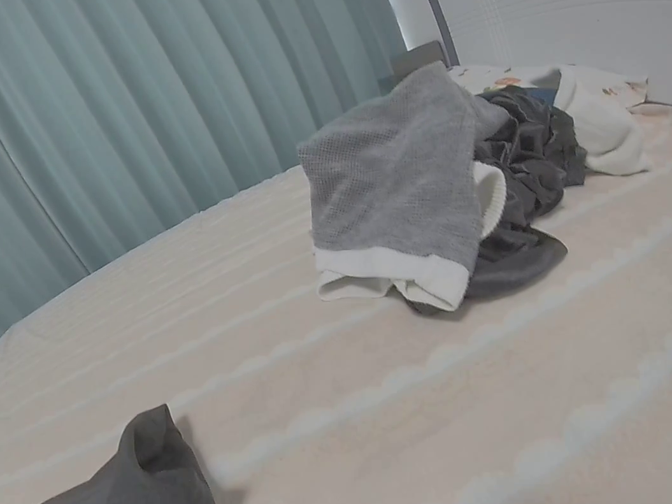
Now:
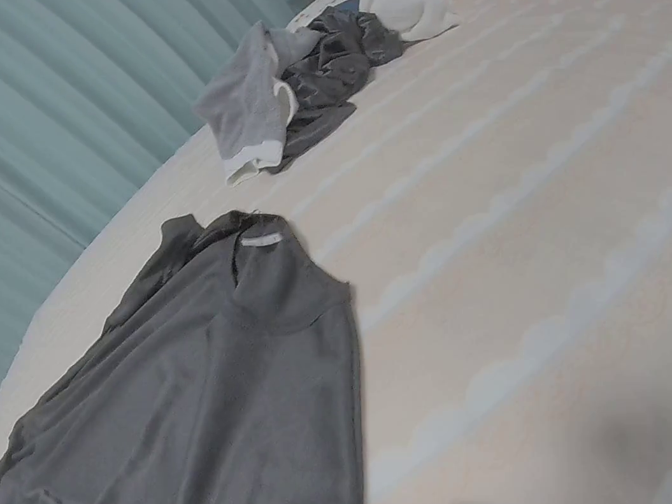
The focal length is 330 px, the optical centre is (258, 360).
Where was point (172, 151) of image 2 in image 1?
[215, 199]
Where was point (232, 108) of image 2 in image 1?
[362, 173]
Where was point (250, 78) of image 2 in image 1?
[413, 137]
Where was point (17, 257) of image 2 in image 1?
[13, 257]
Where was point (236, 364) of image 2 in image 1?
out of view
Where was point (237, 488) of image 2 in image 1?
out of view
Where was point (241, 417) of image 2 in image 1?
out of view
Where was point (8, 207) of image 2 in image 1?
[21, 200]
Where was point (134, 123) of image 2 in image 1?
[182, 157]
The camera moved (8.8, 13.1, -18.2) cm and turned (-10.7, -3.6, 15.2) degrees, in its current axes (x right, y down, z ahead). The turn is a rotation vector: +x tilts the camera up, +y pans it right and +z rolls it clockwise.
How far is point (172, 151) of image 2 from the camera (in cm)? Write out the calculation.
Same point in image 1: (215, 199)
Lens distortion: too large to triangulate
Depth ≈ 137.8 cm
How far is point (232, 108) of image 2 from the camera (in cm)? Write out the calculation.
Same point in image 1: (362, 173)
Lens distortion: too large to triangulate
Depth ≈ 39.0 cm
